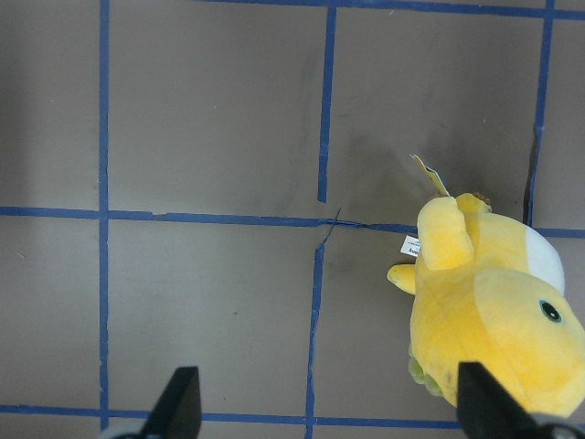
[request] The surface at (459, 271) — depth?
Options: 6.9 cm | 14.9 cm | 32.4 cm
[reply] 32.4 cm
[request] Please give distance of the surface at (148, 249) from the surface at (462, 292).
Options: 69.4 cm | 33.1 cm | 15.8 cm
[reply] 33.1 cm
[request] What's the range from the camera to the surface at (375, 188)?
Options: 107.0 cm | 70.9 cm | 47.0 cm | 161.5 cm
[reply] 47.0 cm
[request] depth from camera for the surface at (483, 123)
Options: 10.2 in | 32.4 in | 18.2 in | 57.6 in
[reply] 18.2 in
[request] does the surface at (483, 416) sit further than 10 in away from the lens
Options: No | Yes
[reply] No
